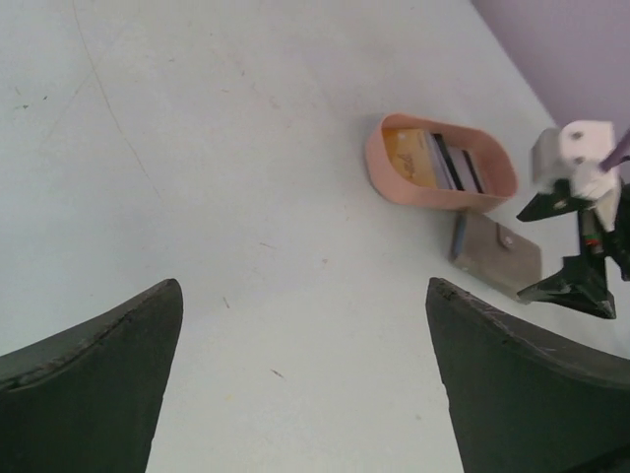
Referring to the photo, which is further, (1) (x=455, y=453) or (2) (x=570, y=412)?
(1) (x=455, y=453)

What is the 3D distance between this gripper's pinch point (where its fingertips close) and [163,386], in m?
0.055

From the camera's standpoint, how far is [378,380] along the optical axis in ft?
1.219

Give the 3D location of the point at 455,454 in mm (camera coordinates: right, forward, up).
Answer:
(123, 369, -191)

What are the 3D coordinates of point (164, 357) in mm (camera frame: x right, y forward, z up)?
(-47, 130, -37)

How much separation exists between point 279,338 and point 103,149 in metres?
0.225

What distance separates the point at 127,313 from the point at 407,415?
32.1cm

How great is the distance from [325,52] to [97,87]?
286 mm

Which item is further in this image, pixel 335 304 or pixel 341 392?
pixel 335 304

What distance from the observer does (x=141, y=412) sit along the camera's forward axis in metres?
0.112

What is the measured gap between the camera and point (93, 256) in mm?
323

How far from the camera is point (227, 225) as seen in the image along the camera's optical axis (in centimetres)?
38.1

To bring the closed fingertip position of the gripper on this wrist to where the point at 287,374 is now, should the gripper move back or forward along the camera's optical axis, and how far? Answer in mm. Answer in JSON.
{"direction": "forward", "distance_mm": 193}

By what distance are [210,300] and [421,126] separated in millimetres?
319

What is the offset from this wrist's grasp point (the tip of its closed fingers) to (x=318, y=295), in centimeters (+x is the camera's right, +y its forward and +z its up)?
(0.7, 23.7, -3.5)

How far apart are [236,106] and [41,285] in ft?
0.838

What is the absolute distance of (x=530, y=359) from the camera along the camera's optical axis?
0.266 feet

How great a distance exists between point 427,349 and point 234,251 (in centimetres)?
20.5

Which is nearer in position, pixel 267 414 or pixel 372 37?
pixel 267 414

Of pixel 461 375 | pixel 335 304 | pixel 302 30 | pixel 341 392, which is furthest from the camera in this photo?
pixel 302 30

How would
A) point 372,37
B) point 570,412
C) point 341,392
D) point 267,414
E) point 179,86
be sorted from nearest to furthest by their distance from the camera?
1. point 570,412
2. point 267,414
3. point 341,392
4. point 179,86
5. point 372,37

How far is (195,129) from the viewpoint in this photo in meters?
0.414

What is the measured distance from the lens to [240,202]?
0.398 meters

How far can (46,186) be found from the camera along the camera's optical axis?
0.334 meters

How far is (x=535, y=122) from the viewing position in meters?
0.678

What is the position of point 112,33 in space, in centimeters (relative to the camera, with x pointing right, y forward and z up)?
(-20.8, 42.9, 20.8)

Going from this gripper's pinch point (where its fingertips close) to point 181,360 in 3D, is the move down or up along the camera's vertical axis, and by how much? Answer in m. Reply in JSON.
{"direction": "down", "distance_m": 0.075}
